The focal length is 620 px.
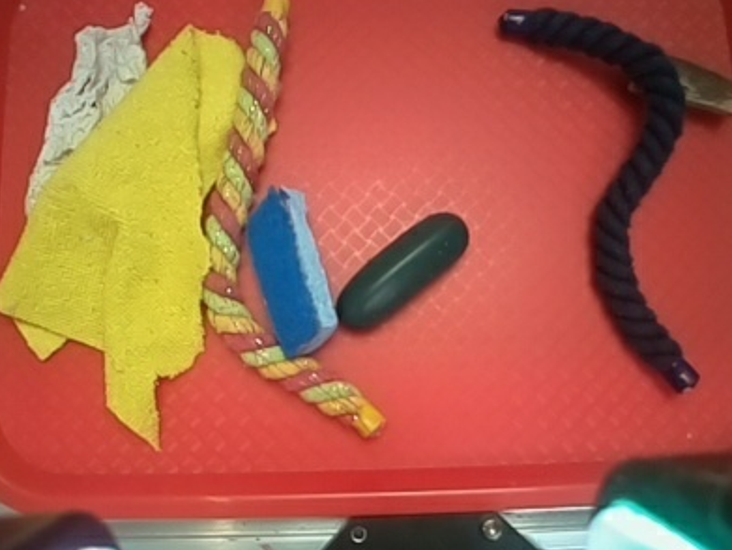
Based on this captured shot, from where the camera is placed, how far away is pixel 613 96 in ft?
1.05

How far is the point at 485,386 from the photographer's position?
0.955 feet

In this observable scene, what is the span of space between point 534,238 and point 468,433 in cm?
10.0

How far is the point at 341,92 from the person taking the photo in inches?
12.53

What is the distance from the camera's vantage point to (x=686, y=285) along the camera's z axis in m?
0.30

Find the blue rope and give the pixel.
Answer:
[637, 195]

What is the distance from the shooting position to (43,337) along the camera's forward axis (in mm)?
291

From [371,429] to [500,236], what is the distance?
0.11m

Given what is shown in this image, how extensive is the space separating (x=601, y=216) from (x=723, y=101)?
0.284 feet

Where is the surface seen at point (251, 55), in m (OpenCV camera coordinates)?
(-0.055, -0.107, 0.307)

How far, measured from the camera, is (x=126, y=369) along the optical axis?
0.931 ft

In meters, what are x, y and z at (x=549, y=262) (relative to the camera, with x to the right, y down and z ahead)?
(0.090, -0.006, 0.303)

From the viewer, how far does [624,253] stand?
0.959 feet

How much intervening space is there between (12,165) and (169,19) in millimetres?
109

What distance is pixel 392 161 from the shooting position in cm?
31.2
